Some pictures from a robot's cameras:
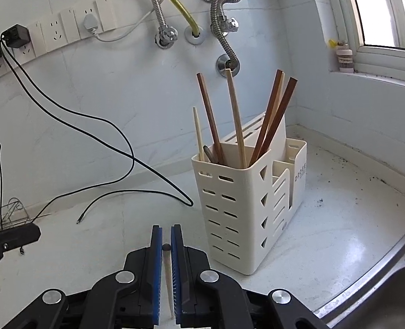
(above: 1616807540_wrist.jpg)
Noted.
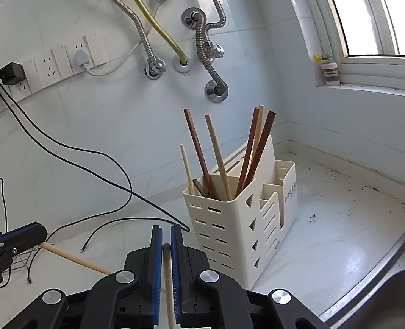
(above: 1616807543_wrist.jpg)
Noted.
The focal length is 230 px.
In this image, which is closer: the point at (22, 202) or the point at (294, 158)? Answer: the point at (22, 202)
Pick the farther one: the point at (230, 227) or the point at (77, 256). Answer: the point at (77, 256)
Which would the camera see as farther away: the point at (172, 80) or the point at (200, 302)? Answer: the point at (172, 80)
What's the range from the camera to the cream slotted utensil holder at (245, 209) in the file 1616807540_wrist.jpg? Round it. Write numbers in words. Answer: ten inches
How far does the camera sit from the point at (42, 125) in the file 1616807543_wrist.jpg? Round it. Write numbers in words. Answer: eighteen inches
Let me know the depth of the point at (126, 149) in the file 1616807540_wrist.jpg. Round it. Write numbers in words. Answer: twenty-two inches
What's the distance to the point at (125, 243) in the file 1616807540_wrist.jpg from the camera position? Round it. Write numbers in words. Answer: sixteen inches
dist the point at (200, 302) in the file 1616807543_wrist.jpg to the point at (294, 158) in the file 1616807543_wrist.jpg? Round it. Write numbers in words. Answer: twenty-seven inches
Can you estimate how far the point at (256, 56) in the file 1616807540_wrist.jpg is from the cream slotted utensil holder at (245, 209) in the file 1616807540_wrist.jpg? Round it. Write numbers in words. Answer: nineteen inches
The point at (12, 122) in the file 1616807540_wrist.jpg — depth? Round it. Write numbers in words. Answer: seventeen inches
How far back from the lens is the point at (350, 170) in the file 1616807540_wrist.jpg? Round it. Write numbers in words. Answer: nineteen inches
